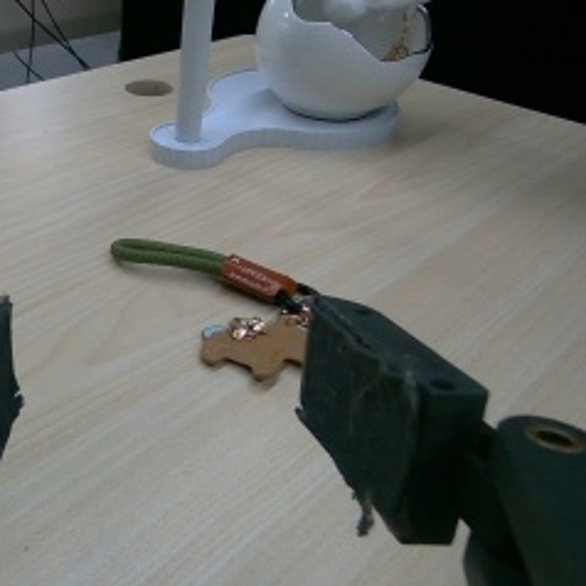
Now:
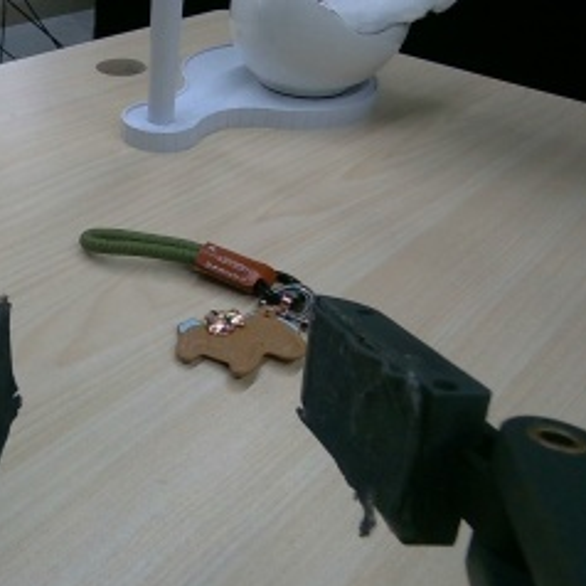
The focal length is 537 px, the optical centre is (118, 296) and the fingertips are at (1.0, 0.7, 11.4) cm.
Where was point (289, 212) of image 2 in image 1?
[310, 229]
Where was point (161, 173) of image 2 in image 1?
[187, 189]
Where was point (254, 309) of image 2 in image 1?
[276, 317]
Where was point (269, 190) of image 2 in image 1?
[291, 207]
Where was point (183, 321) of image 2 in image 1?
[208, 326]
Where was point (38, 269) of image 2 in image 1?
[70, 275]
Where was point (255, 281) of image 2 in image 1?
[276, 292]
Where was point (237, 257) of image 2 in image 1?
[260, 269]
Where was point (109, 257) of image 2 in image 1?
[138, 266]
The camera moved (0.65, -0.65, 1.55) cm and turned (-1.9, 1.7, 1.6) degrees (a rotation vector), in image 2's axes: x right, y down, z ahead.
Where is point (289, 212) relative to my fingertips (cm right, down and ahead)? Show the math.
In image 1: (310, 229)
Lens distortion: small
With the camera's turn undone = (310, 229) rotated by (1.9, -1.7, -1.6) degrees = (291, 207)
Shift in y = 207 - 212 = -5 px, too small to triangulate
Depth ≈ 32.5 cm
Right of the camera = (x - centre x) · depth / focal length = (289 - 118) · 32.5 / 537 = 10.3 cm
Down from the camera = (y - centre y) · depth / focal length = (212 - 296) · 32.5 / 537 = -5.1 cm
Offset = (right, down, depth) - fingertips = (10.3, -5.1, 32.5) - (1.0, 0.7, 11.4) = (9.3, -5.8, 21.1) cm
Is that point where the fingertips would close? no
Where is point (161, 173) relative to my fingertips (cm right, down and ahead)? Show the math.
In image 1: (187, 189)
Lens distortion: small
With the camera's turn undone = (187, 189) rotated by (1.9, -1.7, -1.6) degrees = (168, 169)
Shift in x = 168 - 161 = 7 px, too small to triangulate
Depth ≈ 35.9 cm
Right of the camera = (x - centre x) · depth / focal length = (161 - 118) · 35.9 / 537 = 2.9 cm
Down from the camera = (y - centre y) · depth / focal length = (173 - 296) · 35.9 / 537 = -8.2 cm
Offset = (right, down, depth) - fingertips = (2.9, -8.2, 35.9) - (1.0, 0.7, 11.4) = (1.9, -8.9, 24.5) cm
Is that point where the fingertips would close? no
